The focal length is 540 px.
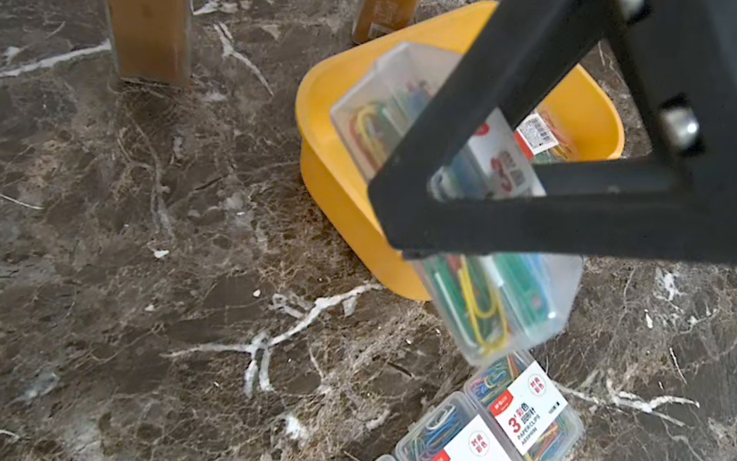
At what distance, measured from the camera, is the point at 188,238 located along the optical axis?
0.347 m

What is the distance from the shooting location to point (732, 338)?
0.415 meters

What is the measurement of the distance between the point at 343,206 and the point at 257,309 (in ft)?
0.249

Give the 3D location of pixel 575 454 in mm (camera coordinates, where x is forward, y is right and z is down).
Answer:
(338, 139, 139)

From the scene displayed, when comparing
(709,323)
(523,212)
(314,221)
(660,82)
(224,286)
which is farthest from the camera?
(709,323)

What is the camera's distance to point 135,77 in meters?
0.383

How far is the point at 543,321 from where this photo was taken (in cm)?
11.5

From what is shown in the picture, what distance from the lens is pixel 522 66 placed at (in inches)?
3.59

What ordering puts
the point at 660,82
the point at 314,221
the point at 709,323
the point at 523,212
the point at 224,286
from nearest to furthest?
the point at 660,82 → the point at 523,212 → the point at 224,286 → the point at 314,221 → the point at 709,323

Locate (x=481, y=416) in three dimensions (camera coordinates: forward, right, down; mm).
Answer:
(314, 69, 103)

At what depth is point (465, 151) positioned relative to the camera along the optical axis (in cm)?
11.3

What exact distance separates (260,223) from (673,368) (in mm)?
324

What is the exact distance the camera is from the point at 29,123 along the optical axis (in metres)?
0.357

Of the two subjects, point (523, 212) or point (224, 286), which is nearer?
point (523, 212)

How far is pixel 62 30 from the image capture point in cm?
39.5

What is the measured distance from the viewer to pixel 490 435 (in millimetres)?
306

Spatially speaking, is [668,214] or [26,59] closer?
[668,214]

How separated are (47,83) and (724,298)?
53.5 centimetres

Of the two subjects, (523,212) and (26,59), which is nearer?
(523,212)

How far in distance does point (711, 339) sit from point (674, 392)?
0.071 meters

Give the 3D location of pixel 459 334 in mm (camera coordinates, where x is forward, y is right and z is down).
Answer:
(125, 22, 23)

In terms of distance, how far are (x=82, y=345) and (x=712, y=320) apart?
45.3 cm

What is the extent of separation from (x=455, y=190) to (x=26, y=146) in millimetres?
318
